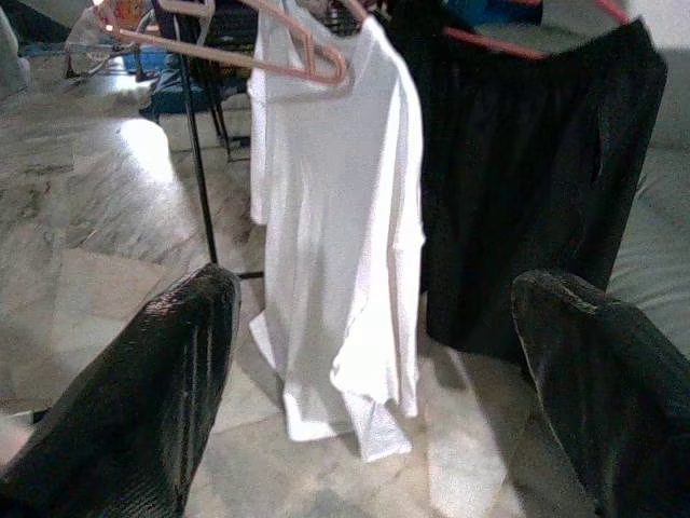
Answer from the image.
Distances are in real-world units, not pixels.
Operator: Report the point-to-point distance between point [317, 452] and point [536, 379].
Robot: 78.6 cm
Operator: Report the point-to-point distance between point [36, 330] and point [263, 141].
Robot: 73.7 cm
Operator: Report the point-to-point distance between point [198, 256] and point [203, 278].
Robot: 114.8 cm
